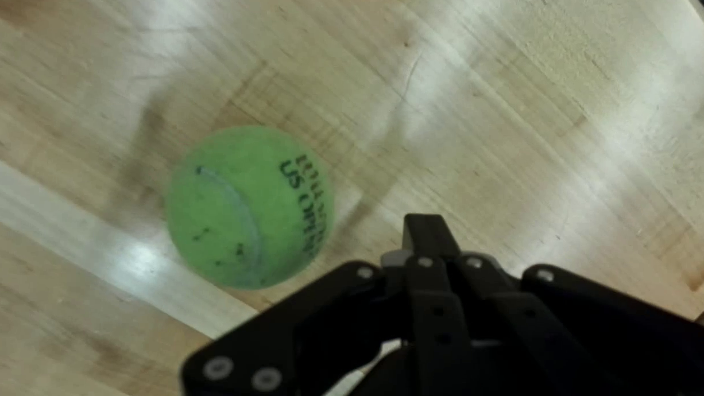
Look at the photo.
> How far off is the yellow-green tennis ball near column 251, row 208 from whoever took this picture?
0.141 metres
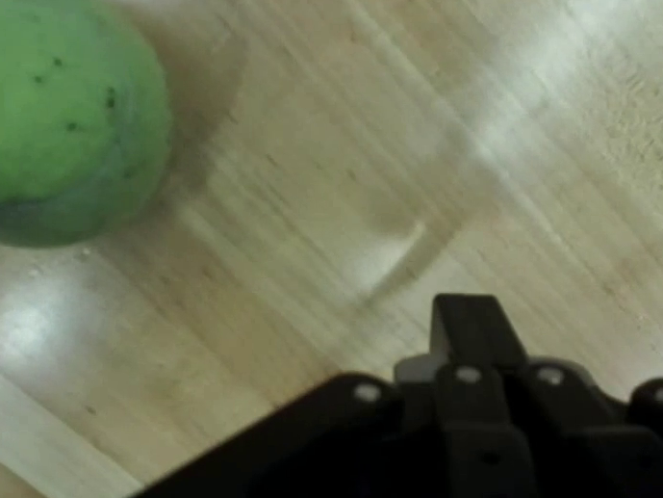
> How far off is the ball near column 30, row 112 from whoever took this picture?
0.151 metres
